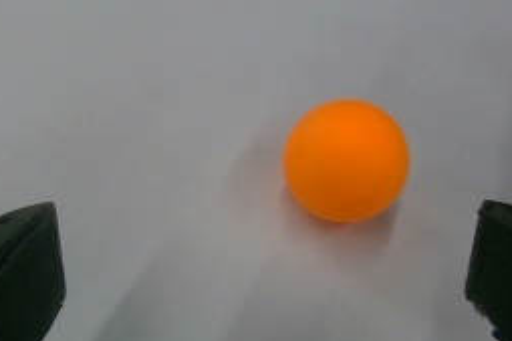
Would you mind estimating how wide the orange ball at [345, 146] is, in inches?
To grasp the orange ball at [345, 146], the gripper must open about 1.5 inches.

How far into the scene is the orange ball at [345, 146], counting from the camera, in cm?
Relative to the camera, the orange ball at [345, 146] sits at a depth of 12.8 centimeters.

